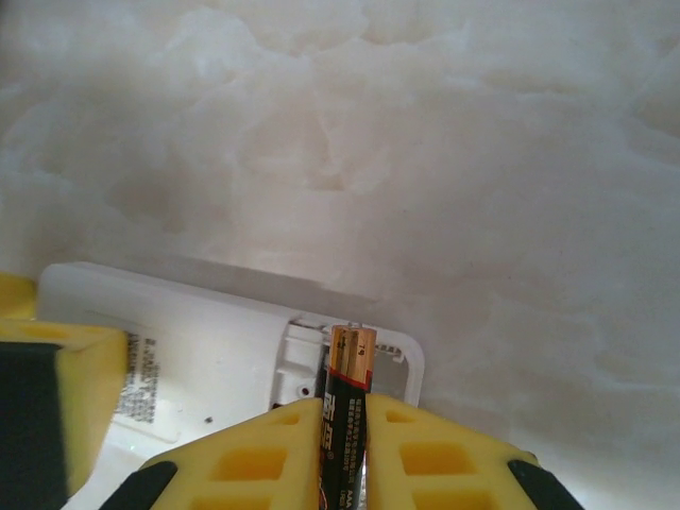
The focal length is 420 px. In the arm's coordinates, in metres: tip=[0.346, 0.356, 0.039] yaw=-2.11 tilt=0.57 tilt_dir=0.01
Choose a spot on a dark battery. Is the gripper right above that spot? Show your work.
Dark battery: pixel (351, 356)
Where the gripper would land: (343, 417)
Error right in the image: about 0.004 m
Error up in the image: about 0.015 m
Image right, in the arm's axes = (cos(yaw), sin(yaw)) = (cos(-2.11), sin(-2.11)) = (-0.513, -0.858)
Image up, in the arm's axes = (-sin(yaw), cos(yaw)) = (0.858, -0.513)
Move = error right * image right + error up * image up = 0.004 * (-0.513, -0.858) + 0.015 * (0.858, -0.513) = (0.011, -0.011) m
Goal = tip + move = (0.346, 0.356) + (0.011, -0.011) = (0.357, 0.345) m
Length of the move = sqrt(0.011^2 + (-0.011)^2) = 0.016 m
Lined up (within 0.02 m)? 0.016 < 0.02, so yes
